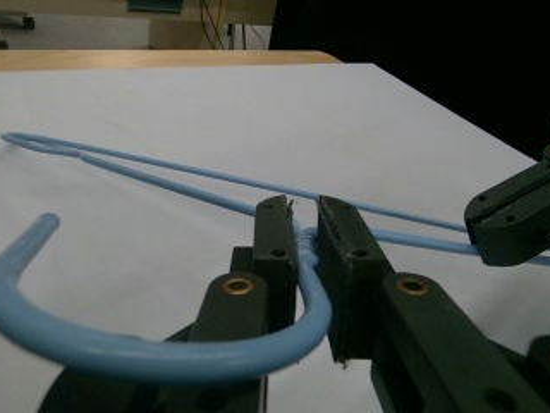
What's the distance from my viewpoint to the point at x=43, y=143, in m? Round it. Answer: Approx. 0.24 m.
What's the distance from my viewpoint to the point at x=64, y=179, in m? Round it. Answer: Approx. 0.23 m.
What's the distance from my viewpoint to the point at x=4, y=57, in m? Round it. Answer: Approx. 0.35 m.
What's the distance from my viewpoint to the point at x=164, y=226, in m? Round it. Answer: Approx. 0.22 m.
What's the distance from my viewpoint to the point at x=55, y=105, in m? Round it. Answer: Approx. 0.28 m.
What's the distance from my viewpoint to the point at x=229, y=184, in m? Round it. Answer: Approx. 0.27 m.
